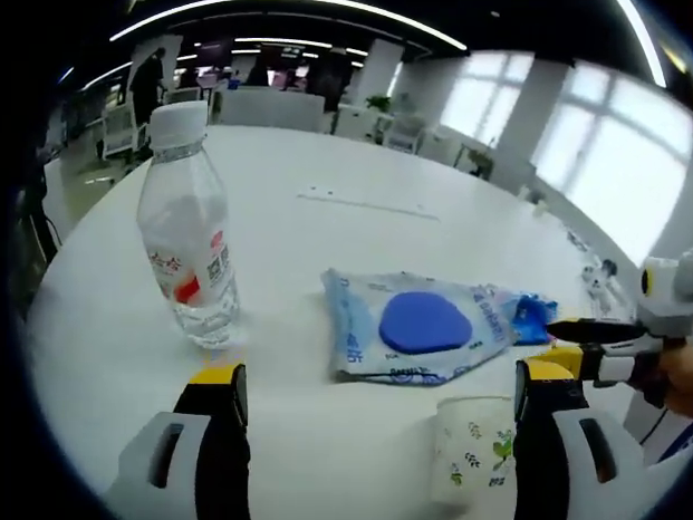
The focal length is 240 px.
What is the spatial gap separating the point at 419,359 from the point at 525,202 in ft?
4.398

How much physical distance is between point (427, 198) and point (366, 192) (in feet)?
0.586

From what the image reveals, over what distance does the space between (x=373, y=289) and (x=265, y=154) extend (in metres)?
0.480

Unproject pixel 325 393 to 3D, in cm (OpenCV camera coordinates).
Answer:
(-1.9, 10.4, 16.5)

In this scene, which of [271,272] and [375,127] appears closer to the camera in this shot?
[271,272]

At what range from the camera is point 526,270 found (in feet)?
1.332

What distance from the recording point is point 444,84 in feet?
11.009

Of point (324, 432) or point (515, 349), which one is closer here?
point (324, 432)

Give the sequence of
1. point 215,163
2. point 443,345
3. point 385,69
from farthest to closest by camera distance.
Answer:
point 385,69, point 215,163, point 443,345

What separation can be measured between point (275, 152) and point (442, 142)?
303.5 cm

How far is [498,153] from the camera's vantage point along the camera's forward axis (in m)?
1.083

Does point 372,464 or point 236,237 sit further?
point 236,237

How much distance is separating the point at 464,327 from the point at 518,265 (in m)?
0.307

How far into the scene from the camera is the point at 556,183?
1605 mm

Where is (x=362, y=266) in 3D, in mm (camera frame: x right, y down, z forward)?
(19, 8, 294)

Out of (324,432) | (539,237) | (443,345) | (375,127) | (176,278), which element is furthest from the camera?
(375,127)

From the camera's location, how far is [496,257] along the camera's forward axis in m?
0.409

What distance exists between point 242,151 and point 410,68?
6316 millimetres

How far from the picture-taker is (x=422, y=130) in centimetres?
271.3

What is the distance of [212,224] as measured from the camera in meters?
0.115

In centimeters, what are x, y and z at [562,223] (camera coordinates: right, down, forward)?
(150.8, -27.2, 113.4)

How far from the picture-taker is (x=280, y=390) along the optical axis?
16.0 cm

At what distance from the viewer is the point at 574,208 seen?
1.418m
